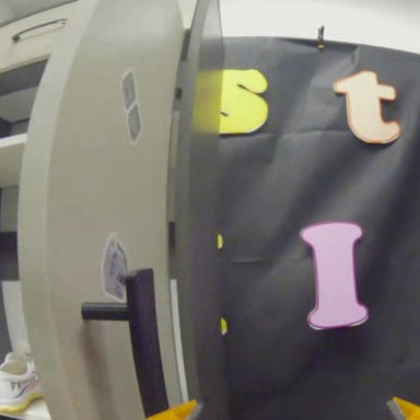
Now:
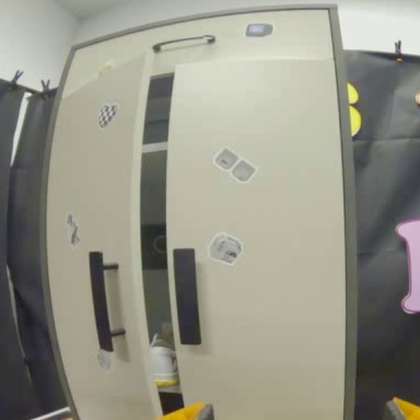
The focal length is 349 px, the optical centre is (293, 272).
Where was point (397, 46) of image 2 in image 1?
[320, 32]
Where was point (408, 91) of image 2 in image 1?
[326, 79]
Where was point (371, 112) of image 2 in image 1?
[281, 102]
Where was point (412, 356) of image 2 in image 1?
[322, 376]
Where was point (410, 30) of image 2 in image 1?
[337, 15]
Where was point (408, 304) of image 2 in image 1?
[315, 319]
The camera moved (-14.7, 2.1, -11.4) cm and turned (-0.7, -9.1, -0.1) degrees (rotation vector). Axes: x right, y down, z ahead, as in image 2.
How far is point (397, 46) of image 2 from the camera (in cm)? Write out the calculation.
In image 1: (320, 32)
Lens distortion: too large to triangulate
Depth by eye ≈ 96.8 cm
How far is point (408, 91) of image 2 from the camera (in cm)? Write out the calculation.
In image 1: (326, 79)
Lens distortion: too large to triangulate
Depth by eye ≈ 99.4 cm
